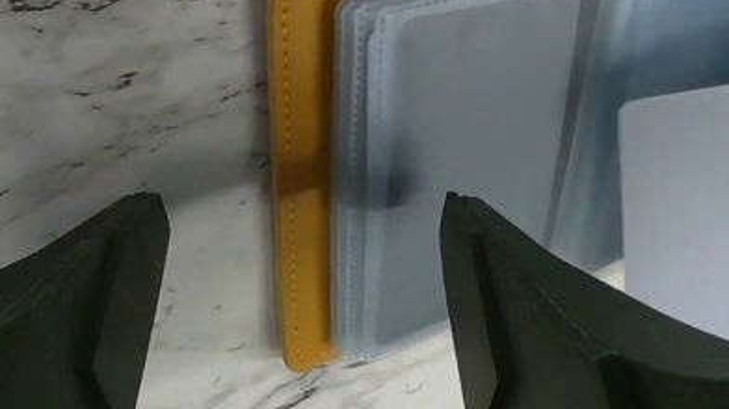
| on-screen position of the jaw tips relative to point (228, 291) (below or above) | Above. |
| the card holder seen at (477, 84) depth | 16 cm. |
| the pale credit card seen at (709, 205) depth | 17 cm. |
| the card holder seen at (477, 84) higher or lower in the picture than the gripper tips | Higher. |
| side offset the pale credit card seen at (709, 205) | Right: 10 cm. |
